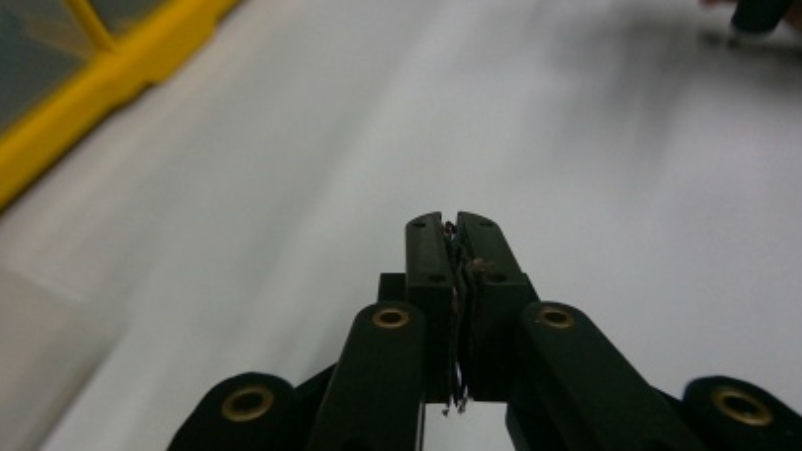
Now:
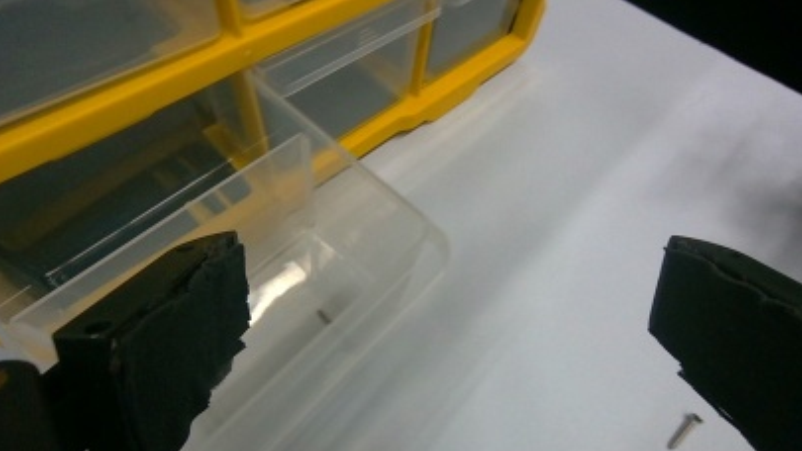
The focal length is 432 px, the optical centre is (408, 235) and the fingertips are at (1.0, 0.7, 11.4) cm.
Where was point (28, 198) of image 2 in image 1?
out of view
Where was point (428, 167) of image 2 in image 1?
[167, 136]
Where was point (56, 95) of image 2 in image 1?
out of view
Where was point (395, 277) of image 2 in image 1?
out of view
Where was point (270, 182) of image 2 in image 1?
out of view
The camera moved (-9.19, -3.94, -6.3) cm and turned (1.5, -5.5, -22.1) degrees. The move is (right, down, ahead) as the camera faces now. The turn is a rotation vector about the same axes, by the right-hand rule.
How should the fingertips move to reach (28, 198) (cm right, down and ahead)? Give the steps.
Match in image 1: out of view, so can't triangulate
Depth by eye: about 20.4 cm
Right of the camera: about -18.2 cm
Down from the camera: about -1.8 cm
From the fingertips = (right, down, depth) - fingertips = (-18.2, -1.8, 20.4) - (1.0, 0.7, 11.4) = (-19.2, -2.5, 9.0) cm
Is that point where the fingertips would close? no
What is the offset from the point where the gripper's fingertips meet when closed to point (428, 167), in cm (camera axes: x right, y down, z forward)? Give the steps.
Match in image 1: (167, 136)
Lens distortion: small
Without the rotation = (167, 136) rotated by (-1.5, 5.5, 22.1) degrees = (269, 80)
Parallax in x = 269 - 428 = -159 px
Pixels from centre = 269 - 408 = -139 px
Depth = (focal length * move right - pixels from centre * move ahead) / parallax = (432 * (-9.19) - (-139) * (-6.3)) / (-159) = (-3970.08 - 875.7) / (-159) = -4845.78 / (-159) = 30.5 cm
Right of the camera = (x - centre x) * depth / focal length = (428 - 408) * 30.5 / 432 = 1.4 cm
Down from the camera = (y - centre y) * depth / focal length = (167 - 235) * 30.5 / 432 = -4.8 cm
From the fingertips = (right, down, depth) - fingertips = (1.4, -4.8, 30.5) - (1.0, 0.7, 11.4) = (0.4, -5.5, 19.1) cm
Is that point where the fingertips would close? no
